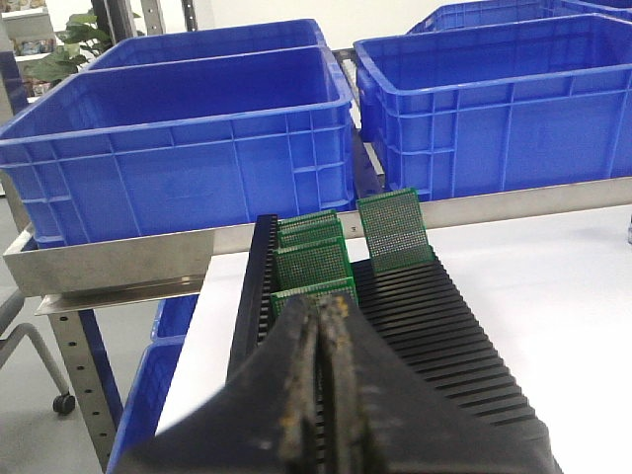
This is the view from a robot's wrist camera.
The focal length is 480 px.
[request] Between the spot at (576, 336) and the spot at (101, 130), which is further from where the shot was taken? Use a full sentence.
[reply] Of the spot at (101, 130) and the spot at (576, 336), the camera is farther from the spot at (101, 130).
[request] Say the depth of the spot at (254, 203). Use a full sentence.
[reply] Measured from the camera, the spot at (254, 203) is 0.614 m away.
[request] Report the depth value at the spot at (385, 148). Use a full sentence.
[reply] In this image, the depth of the spot at (385, 148) is roughly 0.641 m.
